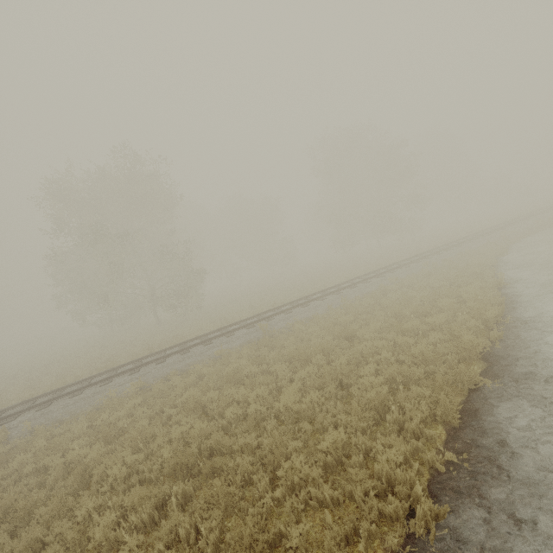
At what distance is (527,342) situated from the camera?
7.83 m

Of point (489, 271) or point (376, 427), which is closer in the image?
point (376, 427)

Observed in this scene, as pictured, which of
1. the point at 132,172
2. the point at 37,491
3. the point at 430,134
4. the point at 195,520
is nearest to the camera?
the point at 195,520

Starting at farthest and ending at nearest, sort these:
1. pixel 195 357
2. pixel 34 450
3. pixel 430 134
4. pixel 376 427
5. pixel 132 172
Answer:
pixel 430 134 → pixel 132 172 → pixel 195 357 → pixel 34 450 → pixel 376 427

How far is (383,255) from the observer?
104ft

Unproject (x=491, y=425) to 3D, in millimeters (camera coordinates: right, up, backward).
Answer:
(4201, -2916, -5410)

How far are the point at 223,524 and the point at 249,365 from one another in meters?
5.79

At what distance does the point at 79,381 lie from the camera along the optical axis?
554 inches

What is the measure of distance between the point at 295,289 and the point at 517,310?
1679 centimetres

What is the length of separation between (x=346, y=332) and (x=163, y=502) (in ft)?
25.3

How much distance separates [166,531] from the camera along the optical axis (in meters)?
4.74

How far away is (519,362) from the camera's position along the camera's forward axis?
705 cm

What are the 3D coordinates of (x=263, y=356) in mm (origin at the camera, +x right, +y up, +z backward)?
(-532, -3394, -11742)

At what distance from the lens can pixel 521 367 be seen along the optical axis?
6852 mm

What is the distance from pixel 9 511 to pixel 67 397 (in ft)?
25.4

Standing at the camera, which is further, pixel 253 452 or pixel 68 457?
pixel 68 457

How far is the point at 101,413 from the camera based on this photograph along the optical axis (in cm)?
991

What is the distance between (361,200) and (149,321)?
33.0m

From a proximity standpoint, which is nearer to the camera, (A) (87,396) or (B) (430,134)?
(A) (87,396)

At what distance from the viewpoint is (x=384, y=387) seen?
21.8 ft

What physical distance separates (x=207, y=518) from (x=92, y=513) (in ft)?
9.20

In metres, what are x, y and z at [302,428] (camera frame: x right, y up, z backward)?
(0.63, -3.65, -6.65)

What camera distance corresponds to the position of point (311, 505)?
465 cm
